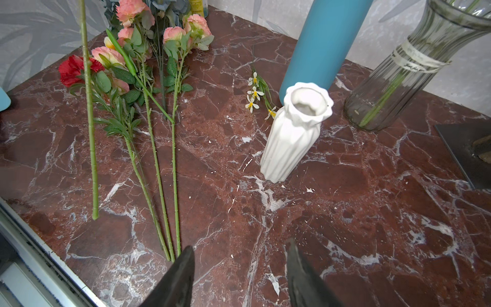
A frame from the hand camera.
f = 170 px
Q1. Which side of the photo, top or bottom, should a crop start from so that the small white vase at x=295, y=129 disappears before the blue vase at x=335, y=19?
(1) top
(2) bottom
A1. (2) bottom

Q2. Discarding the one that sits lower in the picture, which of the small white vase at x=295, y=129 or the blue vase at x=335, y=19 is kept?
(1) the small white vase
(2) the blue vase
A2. (2) the blue vase

